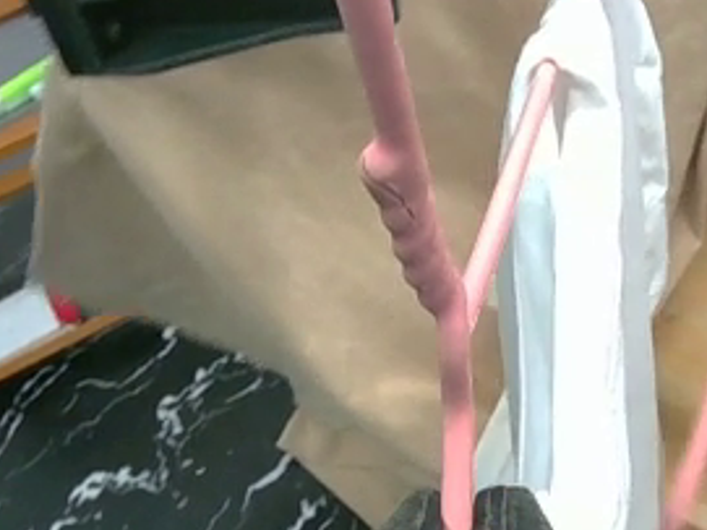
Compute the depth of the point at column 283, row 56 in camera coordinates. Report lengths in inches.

About 15.0 inches.

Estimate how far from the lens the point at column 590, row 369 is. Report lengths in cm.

It's about 20.6 centimeters away.

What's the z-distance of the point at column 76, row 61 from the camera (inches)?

It's about 11.1 inches away.

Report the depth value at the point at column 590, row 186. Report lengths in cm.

Looks like 22.0 centimeters.

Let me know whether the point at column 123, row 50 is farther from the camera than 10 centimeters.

yep

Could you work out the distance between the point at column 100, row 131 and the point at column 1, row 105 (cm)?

Just about 34.6 centimeters.

